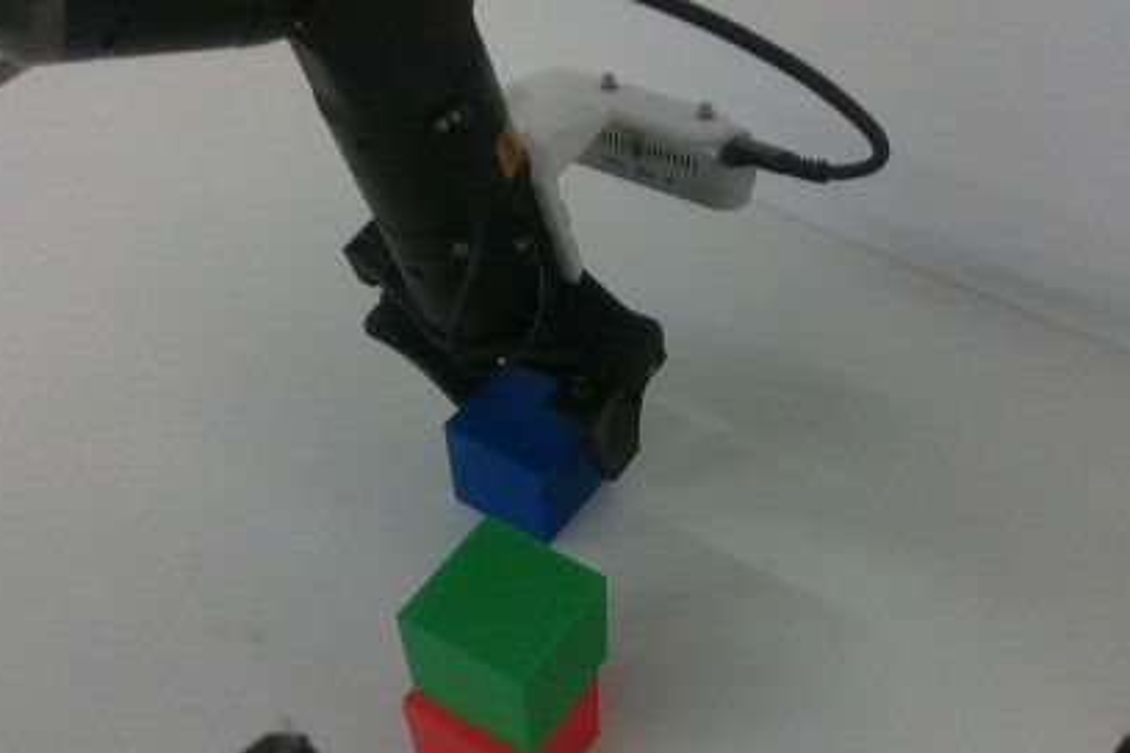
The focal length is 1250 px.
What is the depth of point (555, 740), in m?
0.44
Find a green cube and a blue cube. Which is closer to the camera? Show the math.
Green cube: pixel (508, 613), depth ≈ 40.2 cm
Blue cube: pixel (524, 474), depth ≈ 50.5 cm
Comparison: 40.2 < 50.5
Answer: green cube
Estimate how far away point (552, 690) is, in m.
0.41
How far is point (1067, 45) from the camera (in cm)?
54.3
